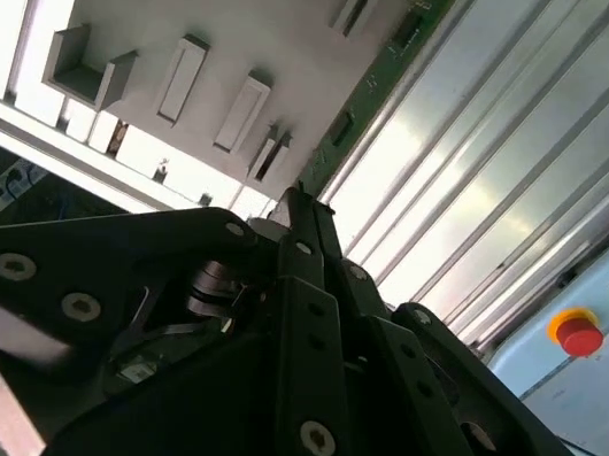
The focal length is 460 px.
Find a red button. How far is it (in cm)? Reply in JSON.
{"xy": [580, 339], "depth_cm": 34.2}
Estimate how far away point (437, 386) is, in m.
0.089
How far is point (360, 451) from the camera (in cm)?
7.7
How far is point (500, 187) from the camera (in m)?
0.340
